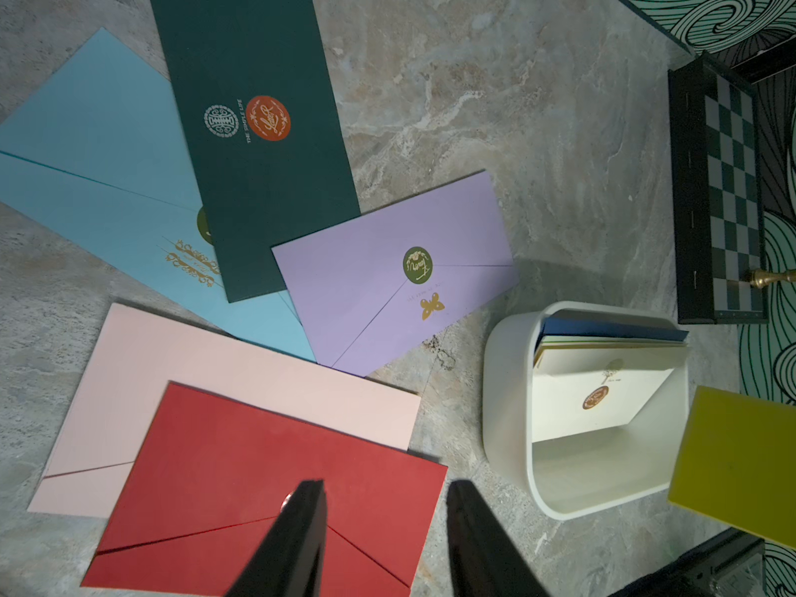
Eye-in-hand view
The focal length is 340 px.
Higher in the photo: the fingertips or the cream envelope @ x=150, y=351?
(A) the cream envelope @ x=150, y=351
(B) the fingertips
A

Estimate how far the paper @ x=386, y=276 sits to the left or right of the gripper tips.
1 mm right.

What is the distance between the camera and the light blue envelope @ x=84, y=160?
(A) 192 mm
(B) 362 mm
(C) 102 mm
A

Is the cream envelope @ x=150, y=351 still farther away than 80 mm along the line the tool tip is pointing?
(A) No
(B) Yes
B

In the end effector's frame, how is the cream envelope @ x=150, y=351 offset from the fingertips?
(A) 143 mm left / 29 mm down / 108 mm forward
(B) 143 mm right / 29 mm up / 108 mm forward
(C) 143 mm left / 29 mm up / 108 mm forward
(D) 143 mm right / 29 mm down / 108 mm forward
A

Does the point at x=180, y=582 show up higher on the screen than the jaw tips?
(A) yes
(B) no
B

